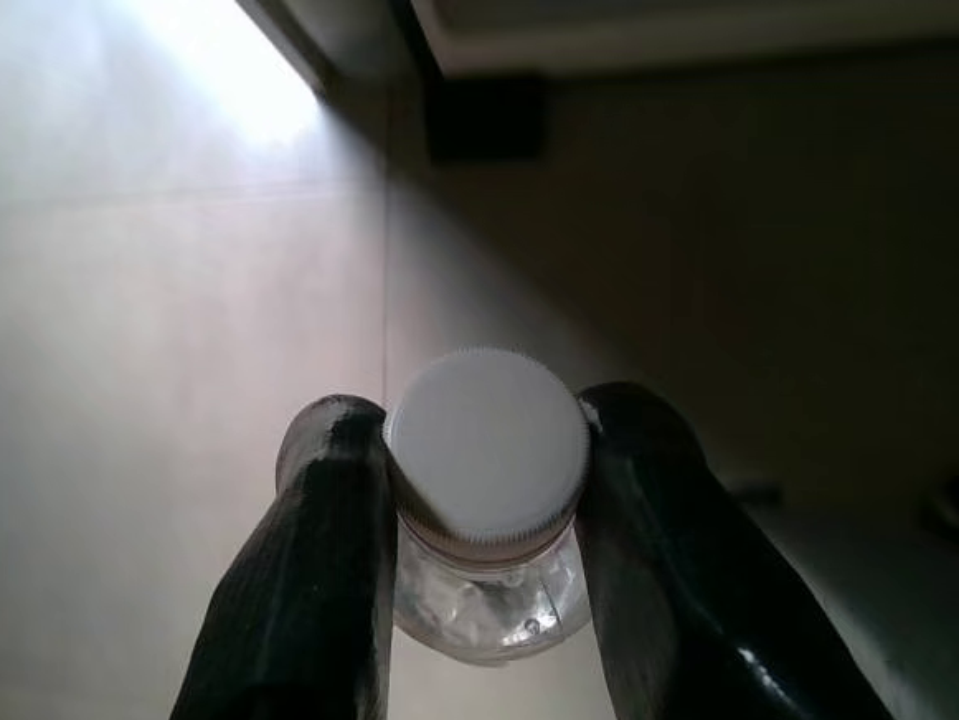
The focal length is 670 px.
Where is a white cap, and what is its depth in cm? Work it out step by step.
Position in the image: (484, 433)
Edges: (471, 351), (509, 562)
Span in pixels = sqrt((509 - 471)^2 + (562 - 351)^2) = 214 px
True span: about 2.9 cm
Distance from the camera = focal length * true span / span in pixels = 670 * 2.9 / 214 = 9.1 cm
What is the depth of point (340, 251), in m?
0.697
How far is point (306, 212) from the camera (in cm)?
70.7
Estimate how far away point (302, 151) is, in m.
0.708
